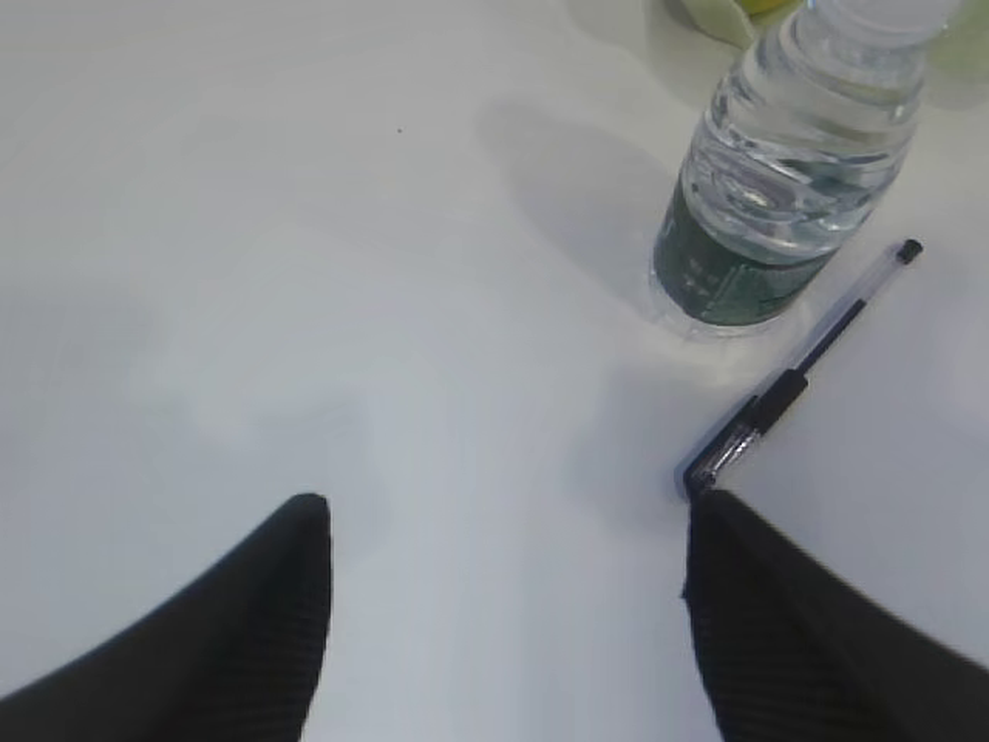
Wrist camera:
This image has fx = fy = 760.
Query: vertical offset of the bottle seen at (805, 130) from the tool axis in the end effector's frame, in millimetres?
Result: Up by 53 millimetres
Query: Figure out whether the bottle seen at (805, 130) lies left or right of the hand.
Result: Right
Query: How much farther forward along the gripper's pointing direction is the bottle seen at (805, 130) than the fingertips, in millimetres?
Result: 106 millimetres
